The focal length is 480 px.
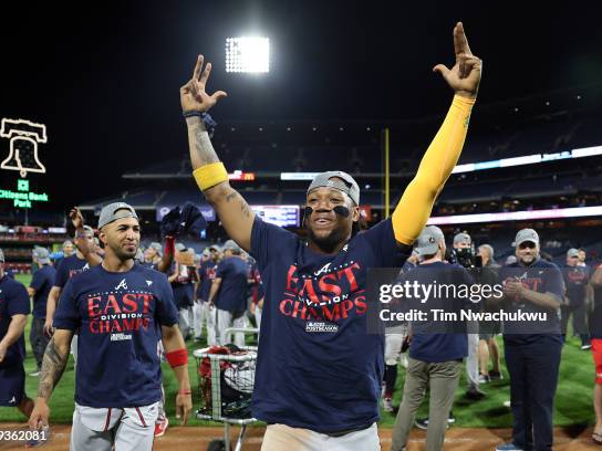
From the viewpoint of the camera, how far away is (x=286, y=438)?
2157mm

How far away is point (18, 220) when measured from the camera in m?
66.6

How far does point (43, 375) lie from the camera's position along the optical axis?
3453 mm

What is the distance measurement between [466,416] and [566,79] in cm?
3880

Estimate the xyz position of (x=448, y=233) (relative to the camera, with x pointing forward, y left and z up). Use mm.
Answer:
(45592, -13982, -782)

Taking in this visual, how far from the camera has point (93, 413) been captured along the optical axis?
325 cm

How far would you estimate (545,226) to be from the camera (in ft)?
134

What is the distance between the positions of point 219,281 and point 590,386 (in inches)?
269

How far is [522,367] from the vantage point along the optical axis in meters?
4.92

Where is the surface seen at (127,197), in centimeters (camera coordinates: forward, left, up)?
(5020, 1793, 293)

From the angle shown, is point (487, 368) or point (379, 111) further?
point (379, 111)

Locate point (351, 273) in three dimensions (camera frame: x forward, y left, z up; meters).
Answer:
(2.18, -0.23, -0.22)

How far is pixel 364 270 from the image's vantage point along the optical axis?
2.21 m

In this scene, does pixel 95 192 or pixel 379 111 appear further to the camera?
pixel 95 192

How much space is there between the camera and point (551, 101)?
131ft

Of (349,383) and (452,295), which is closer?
(349,383)

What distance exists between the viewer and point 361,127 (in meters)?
47.9

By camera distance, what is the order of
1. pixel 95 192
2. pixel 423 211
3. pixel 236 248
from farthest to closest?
pixel 95 192 > pixel 236 248 > pixel 423 211

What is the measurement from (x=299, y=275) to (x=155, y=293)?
1.73 m

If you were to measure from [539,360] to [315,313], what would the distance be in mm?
3625

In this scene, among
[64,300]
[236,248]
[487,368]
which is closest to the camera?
[64,300]

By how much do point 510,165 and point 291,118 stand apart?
21044 mm

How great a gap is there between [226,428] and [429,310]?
2348 millimetres
